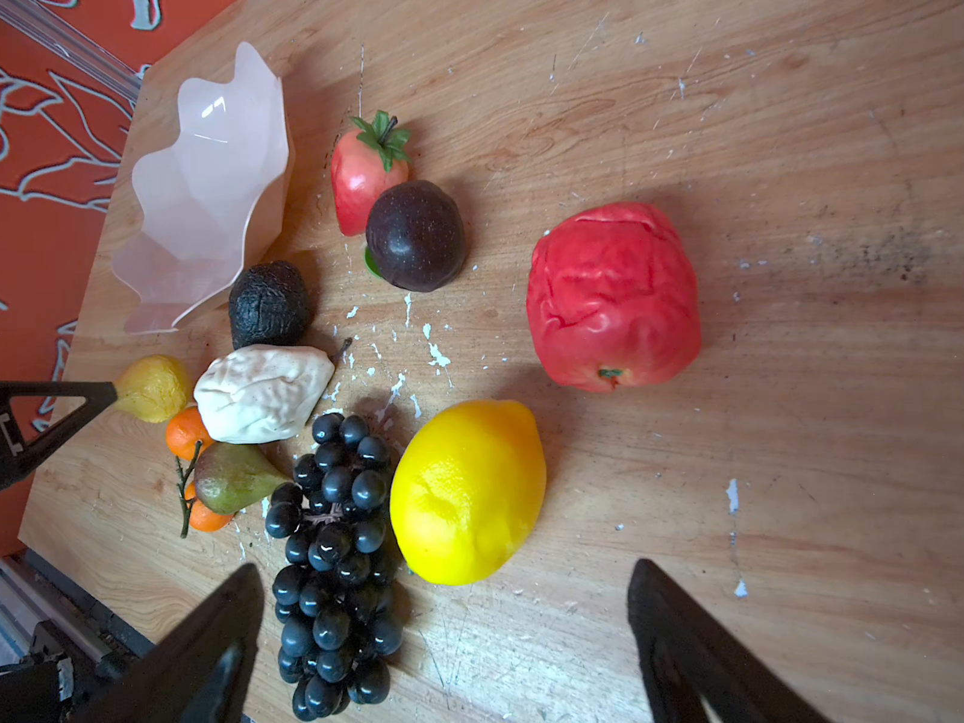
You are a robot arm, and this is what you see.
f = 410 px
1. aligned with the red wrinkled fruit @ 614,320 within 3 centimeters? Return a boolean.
False
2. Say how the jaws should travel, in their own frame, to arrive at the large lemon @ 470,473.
Right by 0.8 centimeters; down by 3.2 centimeters; forward by 7.0 centimeters
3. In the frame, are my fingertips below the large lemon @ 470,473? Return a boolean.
True
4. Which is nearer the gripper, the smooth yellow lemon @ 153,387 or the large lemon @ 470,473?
large lemon
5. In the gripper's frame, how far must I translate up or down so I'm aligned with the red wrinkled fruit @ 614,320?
Up by 3.3 centimeters
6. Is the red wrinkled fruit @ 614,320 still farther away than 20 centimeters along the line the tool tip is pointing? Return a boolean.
False
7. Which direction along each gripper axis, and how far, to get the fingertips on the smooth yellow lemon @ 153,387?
Left by 25.4 centimeters; down by 9.1 centimeters; forward by 23.2 centimeters
